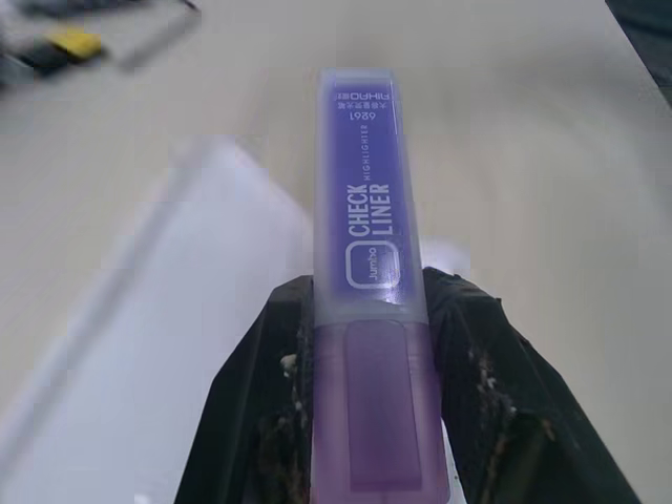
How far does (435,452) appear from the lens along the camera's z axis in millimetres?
76

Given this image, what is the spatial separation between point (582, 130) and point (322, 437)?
31.5cm

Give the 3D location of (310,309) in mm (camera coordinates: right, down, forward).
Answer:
(-5, 11, 84)

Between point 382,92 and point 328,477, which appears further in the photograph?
point 382,92

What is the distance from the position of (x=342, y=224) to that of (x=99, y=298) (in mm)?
210

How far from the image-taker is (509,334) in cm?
6.8

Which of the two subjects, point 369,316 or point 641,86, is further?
point 641,86

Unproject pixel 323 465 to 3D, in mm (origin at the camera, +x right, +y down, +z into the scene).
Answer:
(-2, 39, 75)

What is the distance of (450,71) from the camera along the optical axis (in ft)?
1.173

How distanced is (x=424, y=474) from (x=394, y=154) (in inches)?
2.94

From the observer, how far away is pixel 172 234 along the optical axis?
10.71 inches

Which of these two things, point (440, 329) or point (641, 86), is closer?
point (440, 329)

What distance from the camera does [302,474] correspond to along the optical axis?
6.3 centimetres

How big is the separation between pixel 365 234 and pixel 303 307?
1.04 inches

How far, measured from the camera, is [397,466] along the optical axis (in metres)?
0.073

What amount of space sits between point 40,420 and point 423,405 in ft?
0.702

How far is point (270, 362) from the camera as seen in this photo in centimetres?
6.5

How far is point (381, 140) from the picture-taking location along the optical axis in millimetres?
111

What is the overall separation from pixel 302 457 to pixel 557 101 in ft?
1.151

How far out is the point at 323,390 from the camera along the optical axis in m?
0.080

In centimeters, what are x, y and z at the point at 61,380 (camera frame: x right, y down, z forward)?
(-14.5, 6.8, 21.7)

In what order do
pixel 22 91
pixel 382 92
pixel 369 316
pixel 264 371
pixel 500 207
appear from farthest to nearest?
1. pixel 22 91
2. pixel 500 207
3. pixel 382 92
4. pixel 369 316
5. pixel 264 371

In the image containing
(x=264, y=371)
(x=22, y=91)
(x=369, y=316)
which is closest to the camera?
(x=264, y=371)
